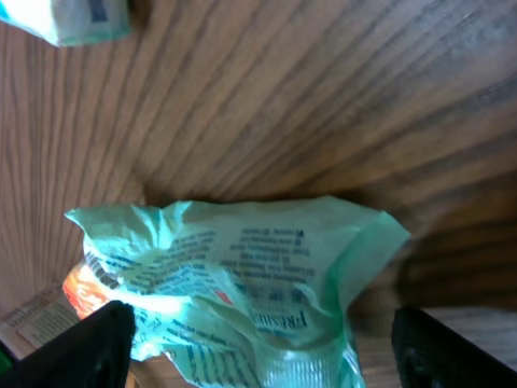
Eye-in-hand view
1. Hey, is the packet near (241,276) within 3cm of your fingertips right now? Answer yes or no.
Yes.
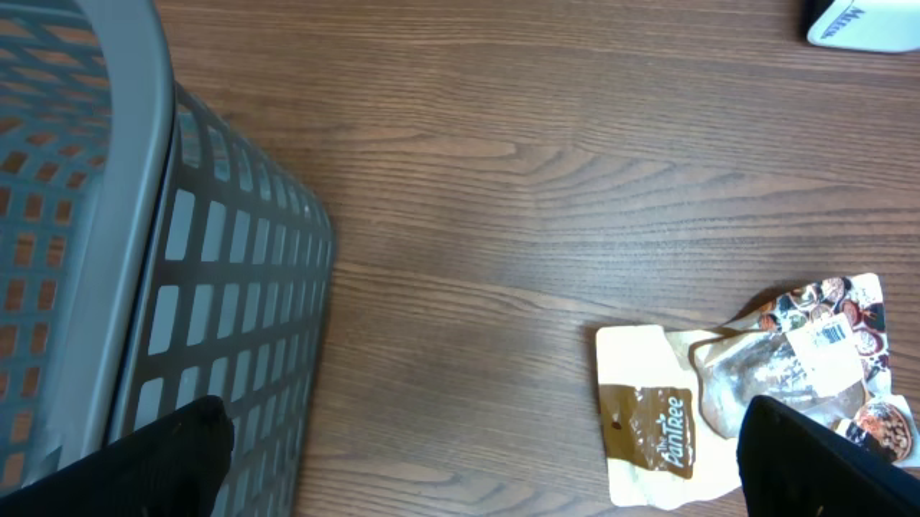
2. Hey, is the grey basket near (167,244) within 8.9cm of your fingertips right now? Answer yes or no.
No.
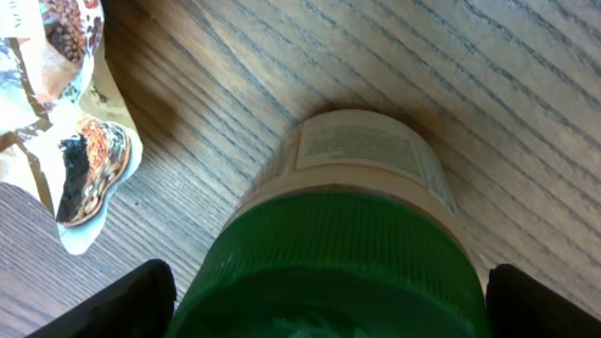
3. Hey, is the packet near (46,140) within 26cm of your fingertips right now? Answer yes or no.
Yes.
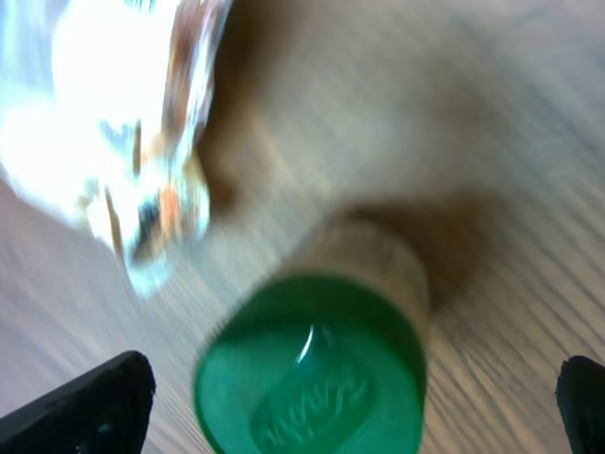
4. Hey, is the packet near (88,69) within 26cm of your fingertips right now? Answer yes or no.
Yes.
